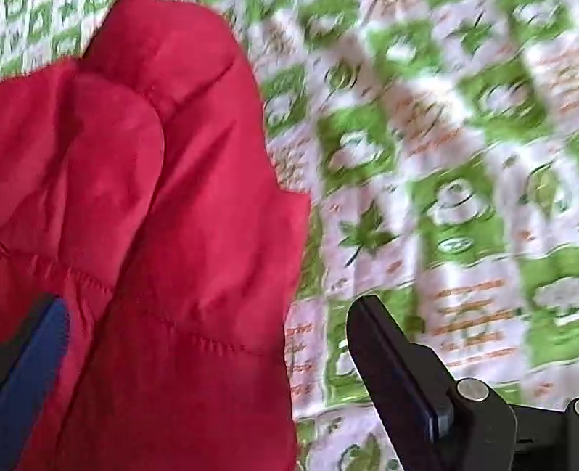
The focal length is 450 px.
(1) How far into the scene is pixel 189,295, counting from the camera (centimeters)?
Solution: 12.6 centimetres
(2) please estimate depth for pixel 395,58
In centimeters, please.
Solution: 21.3 centimetres
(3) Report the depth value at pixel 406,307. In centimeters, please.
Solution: 17.0 centimetres
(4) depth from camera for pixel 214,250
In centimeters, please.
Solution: 13.3 centimetres
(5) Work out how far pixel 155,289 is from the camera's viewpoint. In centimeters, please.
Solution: 13.0 centimetres
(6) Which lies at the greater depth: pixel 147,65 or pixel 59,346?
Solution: pixel 147,65
